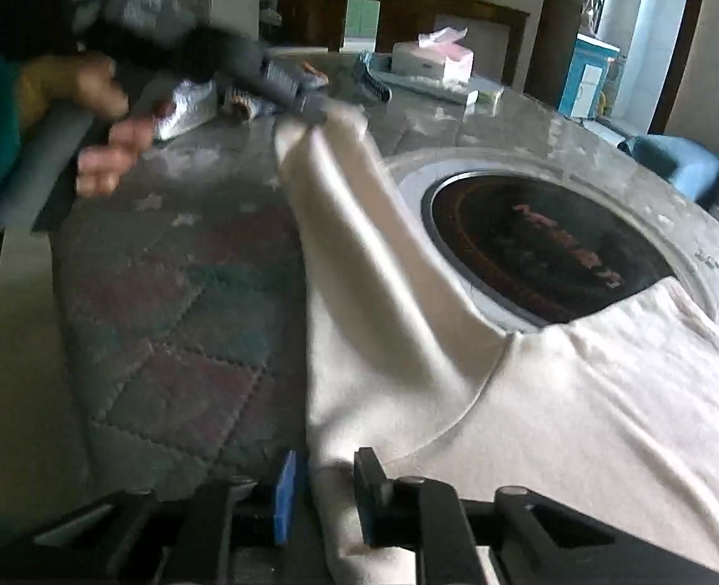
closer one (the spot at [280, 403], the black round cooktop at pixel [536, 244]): the spot at [280, 403]
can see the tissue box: yes
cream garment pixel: [605, 414]
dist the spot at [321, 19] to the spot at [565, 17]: 214.4 cm
